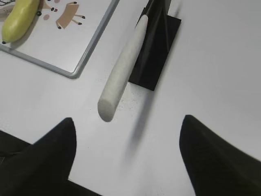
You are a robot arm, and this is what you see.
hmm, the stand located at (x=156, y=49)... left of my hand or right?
Right.
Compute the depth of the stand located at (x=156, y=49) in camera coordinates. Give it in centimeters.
35.6 centimetres.
